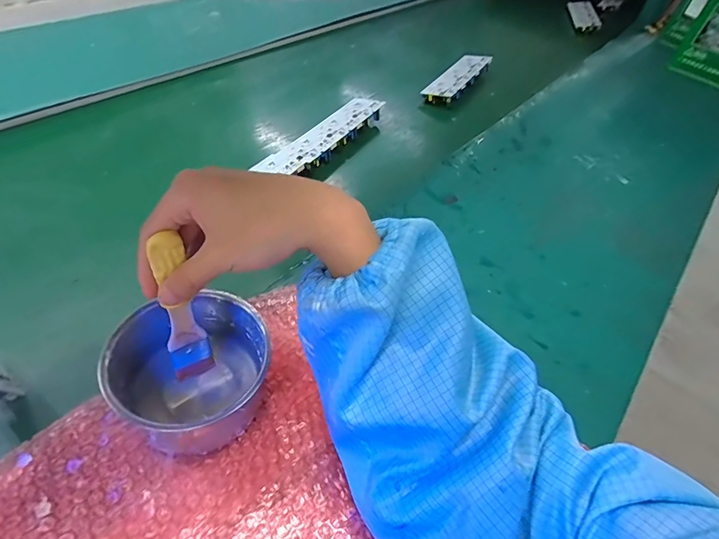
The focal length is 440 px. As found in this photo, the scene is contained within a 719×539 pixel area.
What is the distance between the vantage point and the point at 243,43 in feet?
3.500

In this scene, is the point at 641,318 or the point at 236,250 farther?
the point at 641,318

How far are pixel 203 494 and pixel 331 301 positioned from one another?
0.187 metres

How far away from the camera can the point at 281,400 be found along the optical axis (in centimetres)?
38.0

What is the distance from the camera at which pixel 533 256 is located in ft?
1.881

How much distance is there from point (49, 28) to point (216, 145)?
527 millimetres

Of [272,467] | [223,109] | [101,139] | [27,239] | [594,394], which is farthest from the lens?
[223,109]

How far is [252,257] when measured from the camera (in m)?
0.261

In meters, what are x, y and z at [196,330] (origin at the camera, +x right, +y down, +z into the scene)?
(-0.124, 0.046, 0.327)

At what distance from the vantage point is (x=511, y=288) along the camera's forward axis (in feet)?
1.730

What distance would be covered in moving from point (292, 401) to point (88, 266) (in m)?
0.282

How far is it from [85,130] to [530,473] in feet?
2.411

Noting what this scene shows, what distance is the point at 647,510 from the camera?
24.5cm

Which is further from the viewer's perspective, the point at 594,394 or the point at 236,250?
the point at 594,394

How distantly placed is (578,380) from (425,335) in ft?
0.880

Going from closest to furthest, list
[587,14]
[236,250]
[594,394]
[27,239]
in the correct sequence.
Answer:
[236,250], [594,394], [27,239], [587,14]

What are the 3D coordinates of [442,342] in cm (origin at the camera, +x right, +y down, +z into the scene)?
(5.0, 4.5, 26.9)

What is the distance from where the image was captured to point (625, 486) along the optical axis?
9.92 inches

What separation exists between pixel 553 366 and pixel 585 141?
55.4cm

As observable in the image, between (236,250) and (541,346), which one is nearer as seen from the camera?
(236,250)

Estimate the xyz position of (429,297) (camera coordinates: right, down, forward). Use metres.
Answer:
(0.042, 0.017, 0.271)

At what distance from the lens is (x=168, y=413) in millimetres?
344

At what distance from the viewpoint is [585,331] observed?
19.69 inches
